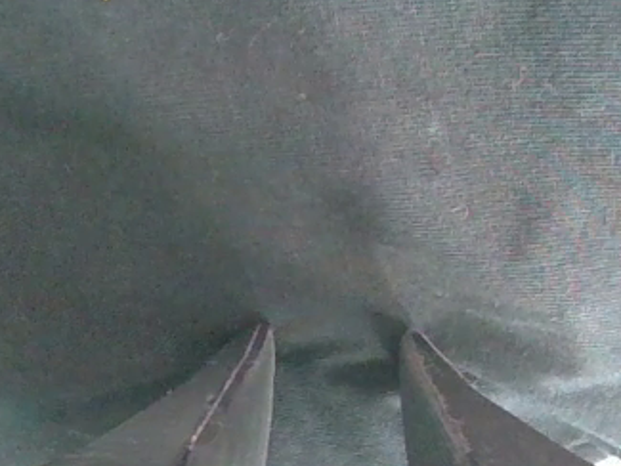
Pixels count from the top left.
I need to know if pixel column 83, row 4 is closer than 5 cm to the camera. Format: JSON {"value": false}
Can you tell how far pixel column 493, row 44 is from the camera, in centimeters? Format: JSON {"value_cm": 12.2}
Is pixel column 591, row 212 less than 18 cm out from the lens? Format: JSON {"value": true}
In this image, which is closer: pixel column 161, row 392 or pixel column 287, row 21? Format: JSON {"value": "pixel column 287, row 21"}
